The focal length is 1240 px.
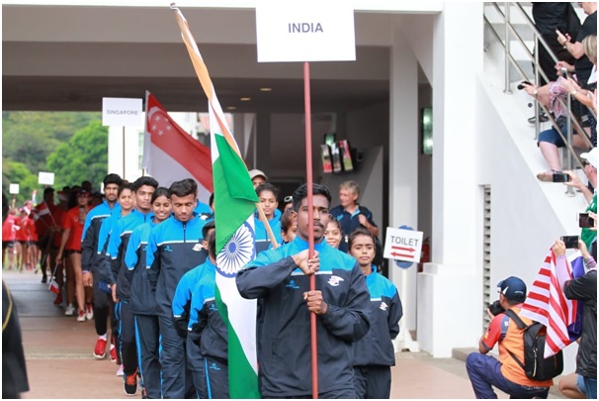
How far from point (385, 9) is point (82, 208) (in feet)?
20.7

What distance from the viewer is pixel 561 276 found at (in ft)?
28.5

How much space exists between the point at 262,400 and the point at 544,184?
6399mm

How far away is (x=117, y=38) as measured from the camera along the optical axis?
16.4 metres

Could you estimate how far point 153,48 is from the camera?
60.1 ft

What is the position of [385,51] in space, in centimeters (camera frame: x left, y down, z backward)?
(-132, -226, -1883)

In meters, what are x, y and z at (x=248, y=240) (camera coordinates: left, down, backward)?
(0.31, 0.24, -7.63)

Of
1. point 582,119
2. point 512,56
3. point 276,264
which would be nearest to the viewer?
point 276,264

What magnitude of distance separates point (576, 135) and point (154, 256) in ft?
15.0

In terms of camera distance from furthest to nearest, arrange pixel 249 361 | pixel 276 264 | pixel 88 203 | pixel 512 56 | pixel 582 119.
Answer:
pixel 88 203, pixel 512 56, pixel 582 119, pixel 249 361, pixel 276 264

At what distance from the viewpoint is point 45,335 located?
16469 mm

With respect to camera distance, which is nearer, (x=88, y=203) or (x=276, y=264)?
(x=276, y=264)

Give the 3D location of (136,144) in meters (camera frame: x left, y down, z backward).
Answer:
(9.62, -3.33, -73.19)

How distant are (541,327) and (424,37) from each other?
7.23 m

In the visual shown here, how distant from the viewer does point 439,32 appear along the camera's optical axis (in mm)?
14336

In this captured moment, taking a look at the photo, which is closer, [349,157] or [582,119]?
[582,119]

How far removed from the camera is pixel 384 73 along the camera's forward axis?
19.2 metres

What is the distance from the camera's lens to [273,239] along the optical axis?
718 cm

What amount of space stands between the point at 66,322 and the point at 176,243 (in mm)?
9188

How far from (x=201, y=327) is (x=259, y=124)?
69.1 ft

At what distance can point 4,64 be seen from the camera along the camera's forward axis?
18.6m

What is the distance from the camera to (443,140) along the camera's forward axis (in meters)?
14.2

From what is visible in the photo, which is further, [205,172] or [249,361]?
[205,172]
